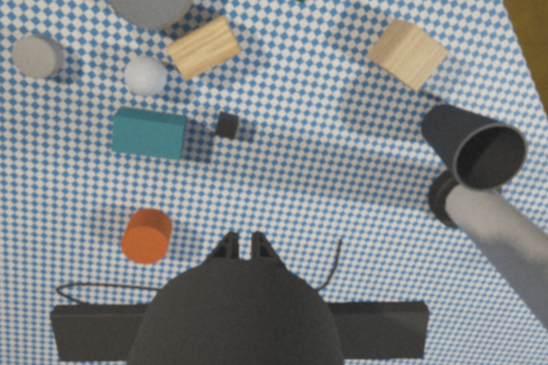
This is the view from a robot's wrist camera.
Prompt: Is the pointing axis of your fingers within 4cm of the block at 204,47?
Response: No.

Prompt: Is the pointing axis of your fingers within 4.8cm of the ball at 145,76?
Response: No.

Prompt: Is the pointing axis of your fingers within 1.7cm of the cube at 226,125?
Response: No.

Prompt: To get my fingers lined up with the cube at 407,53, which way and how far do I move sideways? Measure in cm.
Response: For the cube at 407,53: 15.4cm right.

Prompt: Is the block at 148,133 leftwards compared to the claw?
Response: Yes.

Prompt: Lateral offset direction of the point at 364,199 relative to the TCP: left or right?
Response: Right.

